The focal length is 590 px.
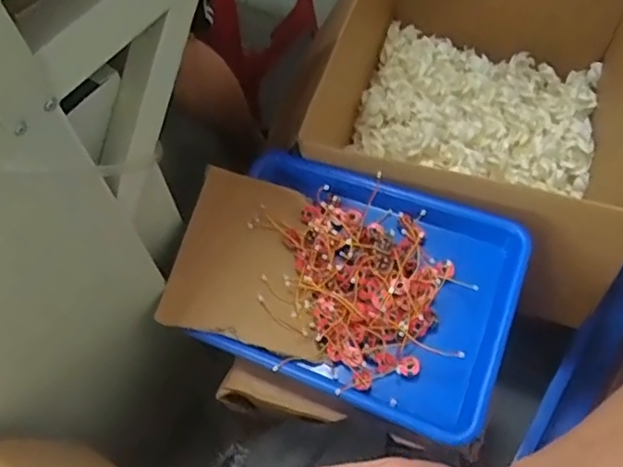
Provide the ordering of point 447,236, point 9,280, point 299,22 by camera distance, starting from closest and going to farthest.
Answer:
point 9,280
point 447,236
point 299,22

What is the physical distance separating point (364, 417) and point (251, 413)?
13.7 cm

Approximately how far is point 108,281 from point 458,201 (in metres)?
0.395

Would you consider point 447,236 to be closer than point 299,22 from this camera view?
Yes

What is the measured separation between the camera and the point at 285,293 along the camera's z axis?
641 millimetres

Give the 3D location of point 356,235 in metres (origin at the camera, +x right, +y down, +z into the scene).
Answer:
(0.050, 0.003, 0.663)

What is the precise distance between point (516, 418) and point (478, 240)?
0.376m

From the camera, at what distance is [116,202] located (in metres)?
0.503

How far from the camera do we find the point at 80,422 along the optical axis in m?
0.616

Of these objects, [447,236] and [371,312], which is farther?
[447,236]

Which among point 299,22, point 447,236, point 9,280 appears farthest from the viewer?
point 299,22

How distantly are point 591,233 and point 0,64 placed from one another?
23.45 inches

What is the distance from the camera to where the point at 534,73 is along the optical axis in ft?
3.580

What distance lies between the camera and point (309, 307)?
635mm

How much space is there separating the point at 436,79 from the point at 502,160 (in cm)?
19.1

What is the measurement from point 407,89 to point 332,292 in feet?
1.747

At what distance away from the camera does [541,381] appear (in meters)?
0.897

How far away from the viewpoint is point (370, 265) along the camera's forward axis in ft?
2.098

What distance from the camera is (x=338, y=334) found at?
61.2 centimetres

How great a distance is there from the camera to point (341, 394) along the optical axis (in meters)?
0.571

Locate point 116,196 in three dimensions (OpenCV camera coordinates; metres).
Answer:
(-0.165, -0.032, 0.503)

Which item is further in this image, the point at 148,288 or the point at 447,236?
the point at 447,236

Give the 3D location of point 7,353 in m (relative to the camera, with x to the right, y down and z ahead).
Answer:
(-0.301, 0.120, 0.586)
